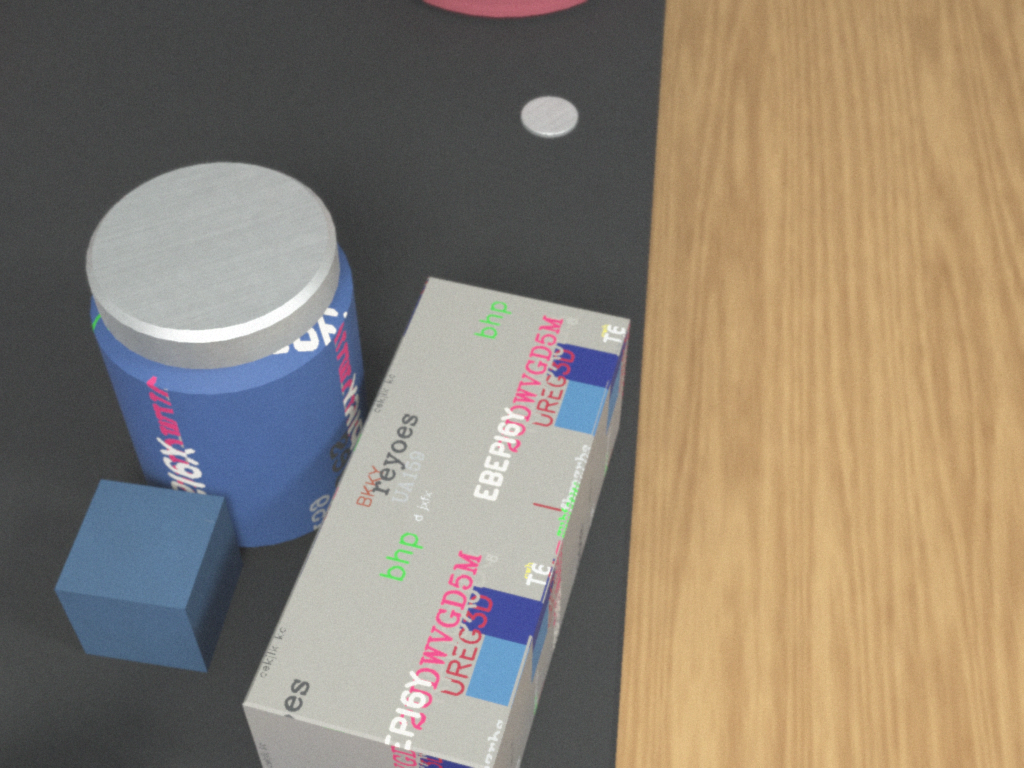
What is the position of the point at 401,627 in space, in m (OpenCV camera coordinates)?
(-0.028, 0.062, 0.360)

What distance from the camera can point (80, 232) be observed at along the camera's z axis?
52.6 cm

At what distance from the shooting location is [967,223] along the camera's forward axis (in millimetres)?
1538

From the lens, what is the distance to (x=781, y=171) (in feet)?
5.212

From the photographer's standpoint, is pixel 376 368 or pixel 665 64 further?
pixel 665 64

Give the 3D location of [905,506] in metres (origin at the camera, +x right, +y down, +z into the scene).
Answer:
(0.364, 0.113, 1.309)

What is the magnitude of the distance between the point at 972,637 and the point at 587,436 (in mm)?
931

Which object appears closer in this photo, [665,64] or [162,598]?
[162,598]

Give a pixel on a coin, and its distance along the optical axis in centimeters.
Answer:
[549, 117], 56.3 centimeters

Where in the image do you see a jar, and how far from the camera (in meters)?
[232,342], 0.364 meters

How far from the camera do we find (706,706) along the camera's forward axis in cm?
118.3

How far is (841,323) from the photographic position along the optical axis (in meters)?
1.448

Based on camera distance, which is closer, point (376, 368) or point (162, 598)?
point (162, 598)

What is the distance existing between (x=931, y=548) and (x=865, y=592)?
81mm

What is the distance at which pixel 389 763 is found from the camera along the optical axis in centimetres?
35.0

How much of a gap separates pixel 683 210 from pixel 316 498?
117.1cm

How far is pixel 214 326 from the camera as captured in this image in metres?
0.363

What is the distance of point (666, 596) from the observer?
4.097ft

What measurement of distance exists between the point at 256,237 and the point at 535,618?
0.126 m
